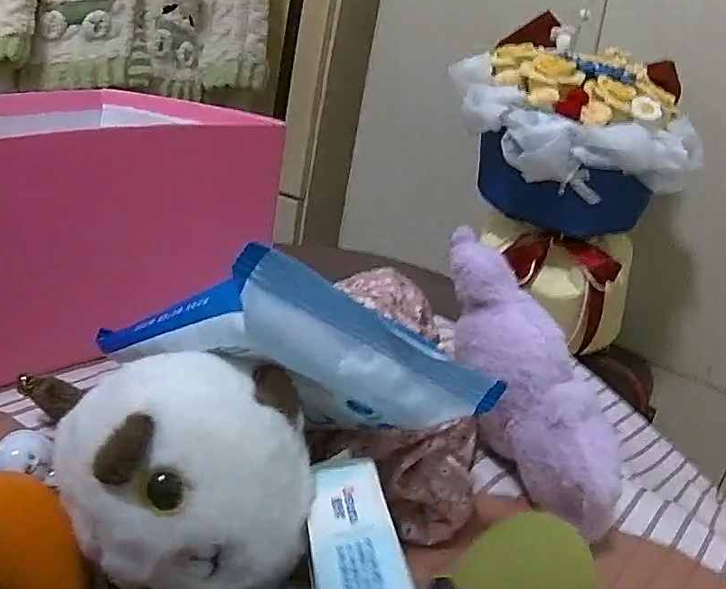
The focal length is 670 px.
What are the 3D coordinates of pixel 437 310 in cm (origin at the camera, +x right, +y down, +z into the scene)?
(4.8, 1.0, 44.2)

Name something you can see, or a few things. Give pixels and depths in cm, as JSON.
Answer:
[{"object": "pink floral cloth", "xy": [404, 459], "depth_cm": 19.4}, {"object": "flower bouquet", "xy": [575, 151], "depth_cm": 63.4}, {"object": "white tissue pack", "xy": [372, 584], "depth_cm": 11.9}, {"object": "purple plush", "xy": [529, 386], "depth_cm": 23.3}, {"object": "green sponge", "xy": [529, 569], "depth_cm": 14.4}]

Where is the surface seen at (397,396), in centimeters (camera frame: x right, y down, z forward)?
(0.9, 2.6, 17.3)

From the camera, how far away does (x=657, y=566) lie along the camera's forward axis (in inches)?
8.77

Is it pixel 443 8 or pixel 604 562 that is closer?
pixel 604 562

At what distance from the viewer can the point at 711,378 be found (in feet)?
2.757

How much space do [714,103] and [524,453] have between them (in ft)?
2.443

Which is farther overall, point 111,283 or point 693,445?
point 693,445

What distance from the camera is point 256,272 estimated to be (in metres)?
0.154

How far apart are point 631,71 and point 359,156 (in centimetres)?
50.6

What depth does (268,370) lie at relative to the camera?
16.6 centimetres

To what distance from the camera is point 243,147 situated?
0.331 meters

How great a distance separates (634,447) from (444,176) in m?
0.702

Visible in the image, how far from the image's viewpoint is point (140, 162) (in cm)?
28.5

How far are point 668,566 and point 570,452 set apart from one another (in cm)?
6.8

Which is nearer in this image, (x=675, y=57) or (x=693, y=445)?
(x=675, y=57)

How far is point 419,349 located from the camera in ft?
0.570

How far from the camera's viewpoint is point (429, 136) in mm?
1010
